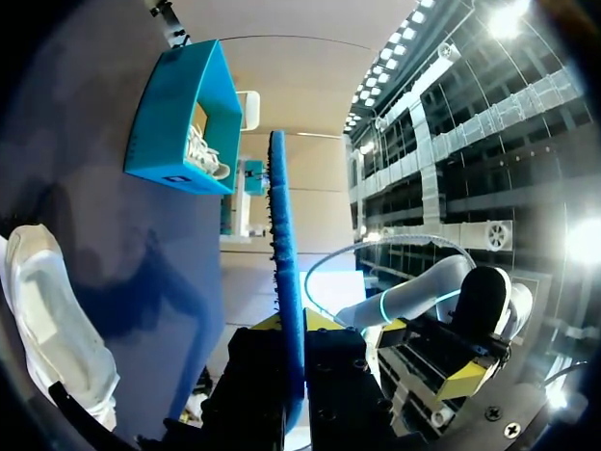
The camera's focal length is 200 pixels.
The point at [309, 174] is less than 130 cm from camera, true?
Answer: no
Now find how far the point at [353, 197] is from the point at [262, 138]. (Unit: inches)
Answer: ~201.6 in
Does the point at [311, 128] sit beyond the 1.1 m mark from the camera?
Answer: yes
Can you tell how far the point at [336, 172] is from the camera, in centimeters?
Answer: 257.0 cm from the camera.
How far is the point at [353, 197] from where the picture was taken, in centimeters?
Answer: Its depth is about 705.6 cm.
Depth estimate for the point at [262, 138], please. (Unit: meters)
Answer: Estimated at 2.543 m.
